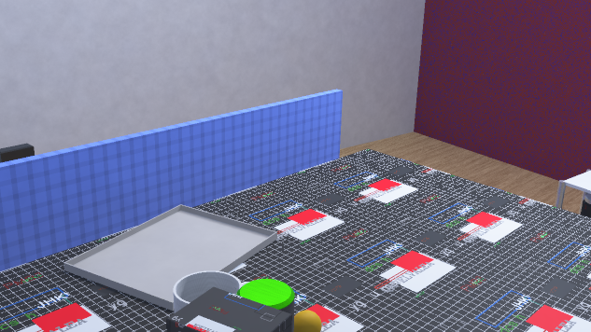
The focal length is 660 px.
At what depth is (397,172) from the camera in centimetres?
148.0

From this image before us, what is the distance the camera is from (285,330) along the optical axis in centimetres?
64.3

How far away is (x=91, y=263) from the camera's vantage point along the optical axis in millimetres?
1056

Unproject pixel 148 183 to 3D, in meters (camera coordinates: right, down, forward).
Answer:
(-0.283, 0.033, 1.311)

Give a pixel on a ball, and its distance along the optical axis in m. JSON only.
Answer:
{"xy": [307, 325], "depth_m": 0.854}

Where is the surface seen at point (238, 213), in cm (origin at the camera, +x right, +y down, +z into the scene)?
(-10.6, 8.8, 125.2)

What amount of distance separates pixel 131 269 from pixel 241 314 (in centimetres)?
44.3

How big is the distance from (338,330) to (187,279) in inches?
8.49

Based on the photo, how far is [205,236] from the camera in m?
1.151

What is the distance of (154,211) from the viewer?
1339 millimetres

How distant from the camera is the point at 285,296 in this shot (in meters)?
0.748

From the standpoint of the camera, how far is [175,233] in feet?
3.803

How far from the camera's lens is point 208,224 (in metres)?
1.197

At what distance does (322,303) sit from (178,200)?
514 mm

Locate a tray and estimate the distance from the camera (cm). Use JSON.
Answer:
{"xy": [170, 253], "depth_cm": 109.2}

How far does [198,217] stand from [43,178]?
10.56 inches
